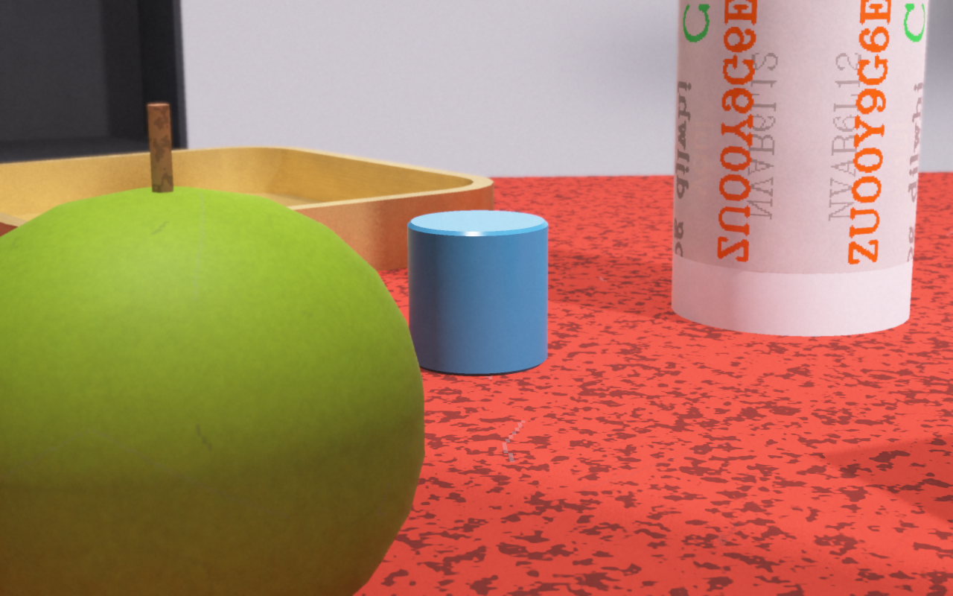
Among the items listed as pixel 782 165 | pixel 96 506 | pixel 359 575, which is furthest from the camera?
pixel 782 165

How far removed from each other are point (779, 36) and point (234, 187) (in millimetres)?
283

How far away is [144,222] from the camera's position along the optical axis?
15.7 cm

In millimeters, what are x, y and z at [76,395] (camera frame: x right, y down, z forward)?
(-41, 10, 145)

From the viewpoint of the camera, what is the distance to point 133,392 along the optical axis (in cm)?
14.5

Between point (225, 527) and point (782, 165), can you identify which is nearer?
point (225, 527)

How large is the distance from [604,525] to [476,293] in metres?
0.089

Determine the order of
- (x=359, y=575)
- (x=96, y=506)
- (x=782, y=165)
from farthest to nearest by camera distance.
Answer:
(x=782, y=165)
(x=359, y=575)
(x=96, y=506)

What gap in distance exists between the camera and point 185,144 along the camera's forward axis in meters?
1.357

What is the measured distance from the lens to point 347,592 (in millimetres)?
166

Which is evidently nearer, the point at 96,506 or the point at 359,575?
the point at 96,506

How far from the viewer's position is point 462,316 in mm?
299

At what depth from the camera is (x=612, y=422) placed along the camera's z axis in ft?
0.886

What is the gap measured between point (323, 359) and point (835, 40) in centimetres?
20.3

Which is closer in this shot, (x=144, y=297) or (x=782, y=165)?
(x=144, y=297)

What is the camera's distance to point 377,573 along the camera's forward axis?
0.658 feet

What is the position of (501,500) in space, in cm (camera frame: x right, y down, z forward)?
(0.4, 3.2, 22.9)

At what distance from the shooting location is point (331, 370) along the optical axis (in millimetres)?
154

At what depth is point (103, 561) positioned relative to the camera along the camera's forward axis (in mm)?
147

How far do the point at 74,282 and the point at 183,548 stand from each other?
0.030m

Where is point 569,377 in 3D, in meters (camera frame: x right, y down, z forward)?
(0.020, 0.017, 0.301)

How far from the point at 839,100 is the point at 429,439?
13.1cm

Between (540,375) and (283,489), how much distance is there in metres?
0.156
